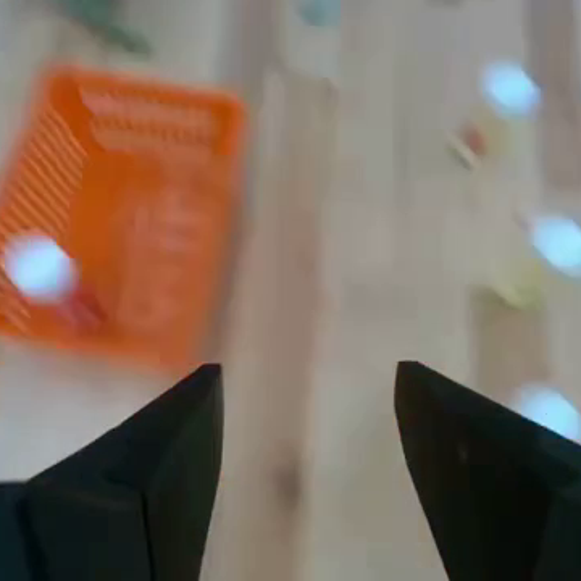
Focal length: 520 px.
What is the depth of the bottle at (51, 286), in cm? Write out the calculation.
Actual span ≈ 2.5 cm
Endpoints: (35, 303), (75, 264)
Span in pixels = √((75 - 35)² + (303 - 264)²) = 56 px
Distance from the camera = focal length · actual span / span in pixels = 520 · 2.5 / 56 = 23.2 cm
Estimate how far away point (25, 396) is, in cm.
27.8
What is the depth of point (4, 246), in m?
0.257
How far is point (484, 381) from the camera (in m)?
0.289
